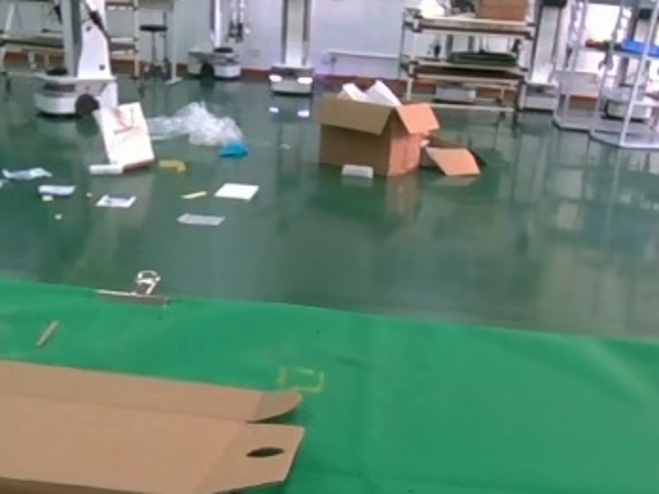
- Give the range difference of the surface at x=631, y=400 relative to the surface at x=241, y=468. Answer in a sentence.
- With the surface at x=241, y=468 set to zero depth, the surface at x=631, y=400 sits at 0.17 meters.
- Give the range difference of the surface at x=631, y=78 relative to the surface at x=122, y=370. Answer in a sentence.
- With the surface at x=122, y=370 set to zero depth, the surface at x=631, y=78 sits at 4.42 meters.
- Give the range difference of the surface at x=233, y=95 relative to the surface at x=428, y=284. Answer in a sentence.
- With the surface at x=428, y=284 set to zero depth, the surface at x=233, y=95 sits at 2.74 meters.
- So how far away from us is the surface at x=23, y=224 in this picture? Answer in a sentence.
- From the lens, the surface at x=23, y=224 is about 3.09 meters away.
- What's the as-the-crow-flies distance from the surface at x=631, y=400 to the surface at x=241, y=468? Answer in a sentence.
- The actual distance between the surface at x=631, y=400 and the surface at x=241, y=468 is close to 0.35 meters.
